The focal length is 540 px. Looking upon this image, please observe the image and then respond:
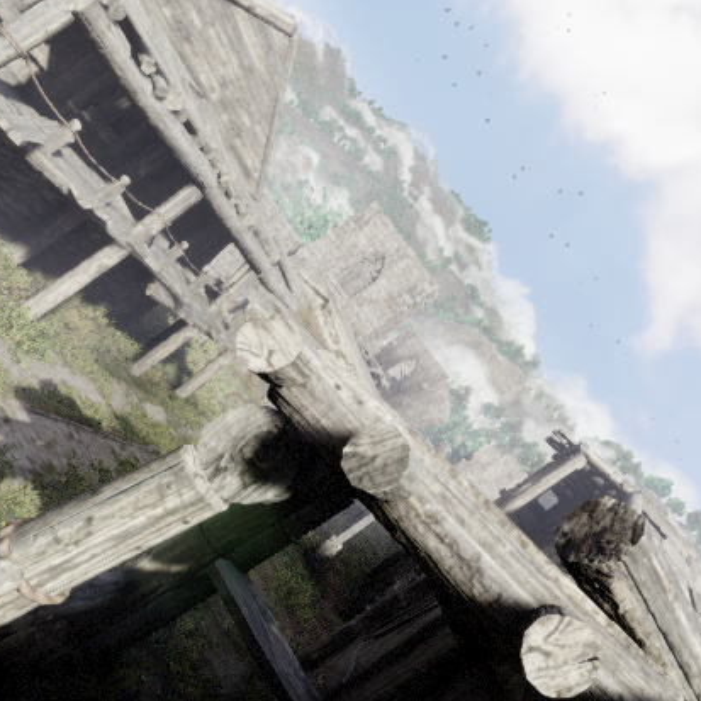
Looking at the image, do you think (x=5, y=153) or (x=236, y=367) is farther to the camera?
(x=236, y=367)

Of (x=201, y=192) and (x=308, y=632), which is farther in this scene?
(x=308, y=632)

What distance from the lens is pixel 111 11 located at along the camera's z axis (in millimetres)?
9045

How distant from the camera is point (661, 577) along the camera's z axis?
2.56 m

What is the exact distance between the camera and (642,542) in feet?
8.19

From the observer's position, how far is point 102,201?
445 inches

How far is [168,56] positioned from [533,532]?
850 inches

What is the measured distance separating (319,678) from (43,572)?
24.5 feet

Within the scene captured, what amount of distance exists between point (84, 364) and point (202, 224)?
606 centimetres

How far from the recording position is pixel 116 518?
292cm

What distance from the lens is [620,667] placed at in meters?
2.38

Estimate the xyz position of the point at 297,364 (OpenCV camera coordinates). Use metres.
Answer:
(-0.25, 0.06, 2.70)

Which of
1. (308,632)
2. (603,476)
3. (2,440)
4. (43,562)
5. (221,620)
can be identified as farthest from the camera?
(603,476)

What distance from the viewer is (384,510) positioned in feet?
9.02

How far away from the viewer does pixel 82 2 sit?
346 inches

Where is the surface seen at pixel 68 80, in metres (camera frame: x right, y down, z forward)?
(-5.79, -5.60, 11.48)

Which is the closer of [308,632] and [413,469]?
[413,469]

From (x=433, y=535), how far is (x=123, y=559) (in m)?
1.68

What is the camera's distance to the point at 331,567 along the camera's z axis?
22292mm

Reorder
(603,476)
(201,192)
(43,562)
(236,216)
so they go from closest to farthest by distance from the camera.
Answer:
(43,562), (201,192), (236,216), (603,476)

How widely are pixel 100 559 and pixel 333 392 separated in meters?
1.49

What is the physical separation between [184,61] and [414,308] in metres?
18.9

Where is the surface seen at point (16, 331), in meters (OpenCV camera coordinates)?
(-6.07, -0.36, 10.32)
